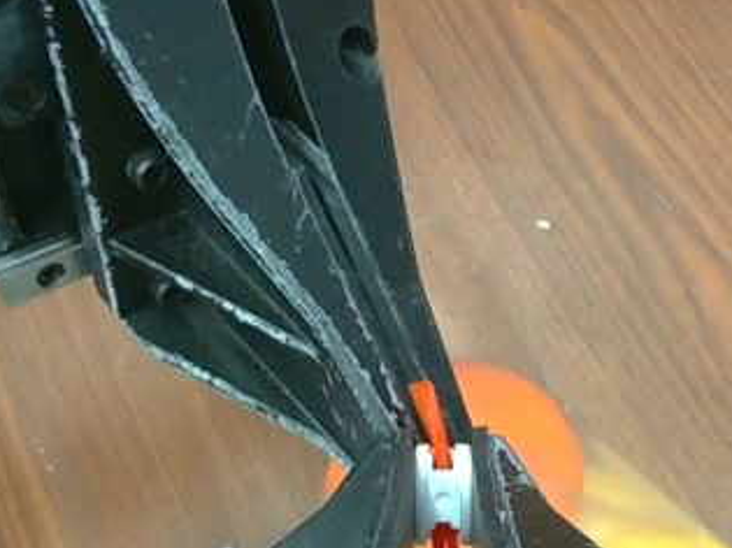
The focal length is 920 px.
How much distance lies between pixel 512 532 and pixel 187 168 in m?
0.08

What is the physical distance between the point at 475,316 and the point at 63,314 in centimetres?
19.9

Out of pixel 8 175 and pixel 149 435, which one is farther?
pixel 149 435

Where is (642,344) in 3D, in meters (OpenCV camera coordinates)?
(0.124, 0.032, 0.401)

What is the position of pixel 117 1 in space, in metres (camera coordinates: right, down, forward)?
(-0.034, -0.038, 0.134)

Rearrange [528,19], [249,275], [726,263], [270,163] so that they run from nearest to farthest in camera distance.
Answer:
[270,163], [249,275], [726,263], [528,19]

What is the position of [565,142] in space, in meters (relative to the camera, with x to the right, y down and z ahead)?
(0.097, -0.063, 0.440)

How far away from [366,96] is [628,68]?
0.33m

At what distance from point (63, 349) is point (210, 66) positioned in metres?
0.34

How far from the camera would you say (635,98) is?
0.44 metres

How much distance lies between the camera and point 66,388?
44.3 centimetres

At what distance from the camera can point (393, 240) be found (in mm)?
156

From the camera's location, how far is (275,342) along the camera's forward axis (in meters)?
0.17

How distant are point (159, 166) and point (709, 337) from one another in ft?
0.98

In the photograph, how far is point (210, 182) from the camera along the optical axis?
0.14 meters

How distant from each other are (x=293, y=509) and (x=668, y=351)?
0.18m

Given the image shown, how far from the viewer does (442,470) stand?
14.1 centimetres

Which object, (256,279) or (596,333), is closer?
(256,279)

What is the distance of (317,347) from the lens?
15.9 centimetres

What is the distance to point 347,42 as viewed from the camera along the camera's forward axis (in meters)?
0.16

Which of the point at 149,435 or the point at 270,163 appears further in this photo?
the point at 149,435

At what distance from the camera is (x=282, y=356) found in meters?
0.17

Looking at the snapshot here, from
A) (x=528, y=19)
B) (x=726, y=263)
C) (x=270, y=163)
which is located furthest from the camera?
(x=528, y=19)
